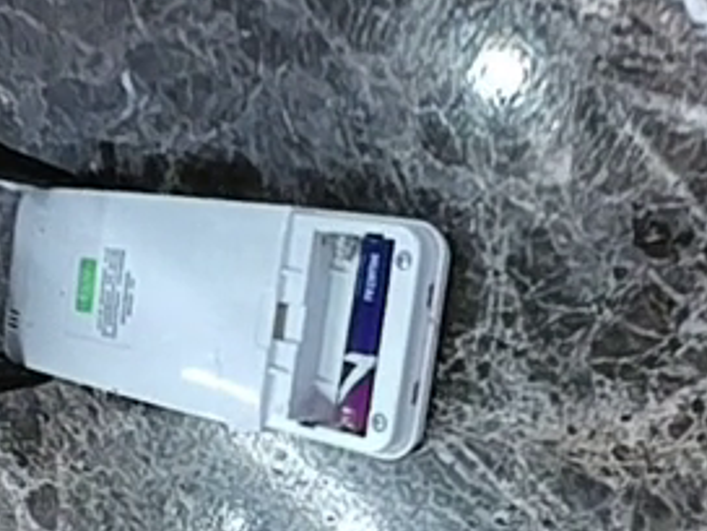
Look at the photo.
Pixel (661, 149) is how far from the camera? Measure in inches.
7.2 in.
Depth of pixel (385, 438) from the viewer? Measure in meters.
Roughly 0.199 m from the viewpoint.
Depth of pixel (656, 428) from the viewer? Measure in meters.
It's roughly 0.177 m from the lens.
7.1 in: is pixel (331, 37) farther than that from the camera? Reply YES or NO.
YES
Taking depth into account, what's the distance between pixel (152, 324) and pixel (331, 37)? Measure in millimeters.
Approximately 87 mm.
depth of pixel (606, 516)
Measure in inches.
It's 7.1 in away.
